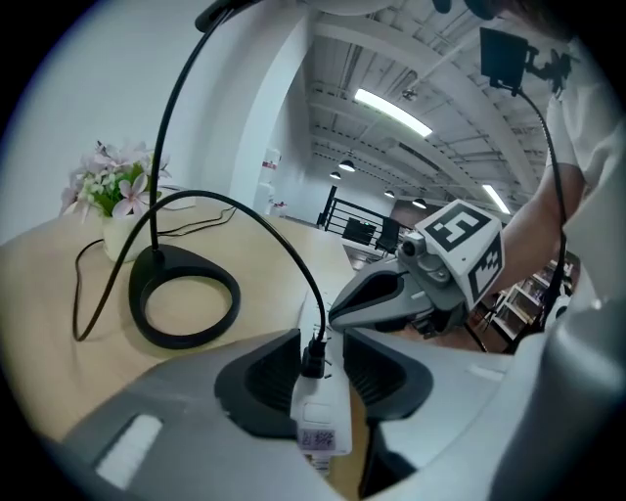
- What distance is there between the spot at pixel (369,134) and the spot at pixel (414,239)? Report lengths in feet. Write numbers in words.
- Twelve feet.
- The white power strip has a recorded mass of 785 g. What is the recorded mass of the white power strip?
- The recorded mass of the white power strip is 785 g.
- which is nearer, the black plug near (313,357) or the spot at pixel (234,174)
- The black plug near (313,357).
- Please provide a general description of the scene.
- A gripper holds a black plug at a white power strip beside a light wooden table, while a second gripper bearing black-and-white markers is close by. Flowers in a pale pot and an object with a ring-shaped black base stand on the table. Behind them is a large room with a white ceiling and bright lights.
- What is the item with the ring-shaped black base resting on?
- It is resting on the light wooden table.
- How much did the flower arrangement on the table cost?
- The price of the flower arrangement cannot be determined from the photo.
